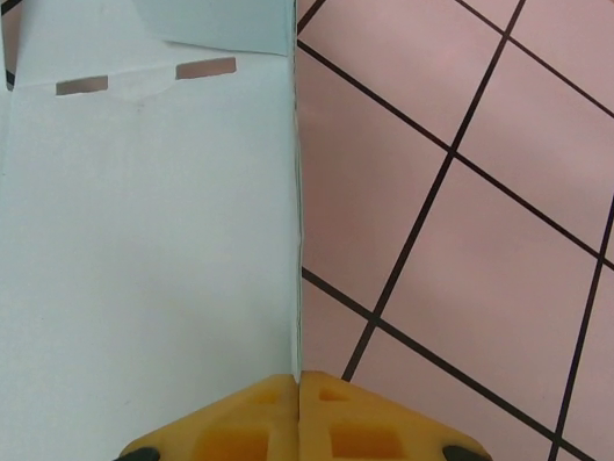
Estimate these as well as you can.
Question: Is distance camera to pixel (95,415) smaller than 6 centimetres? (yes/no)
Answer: No.

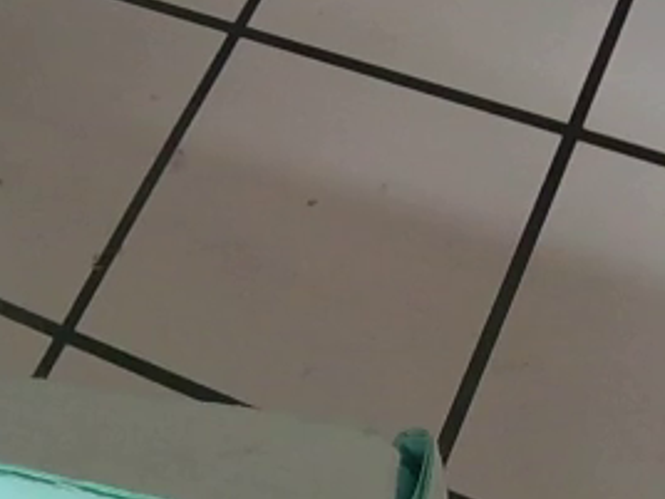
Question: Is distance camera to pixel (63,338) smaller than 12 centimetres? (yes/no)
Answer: No.

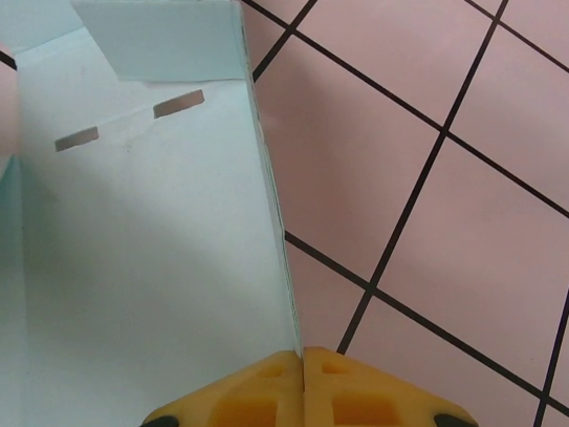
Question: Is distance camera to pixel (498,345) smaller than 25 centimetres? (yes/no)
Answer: Yes.

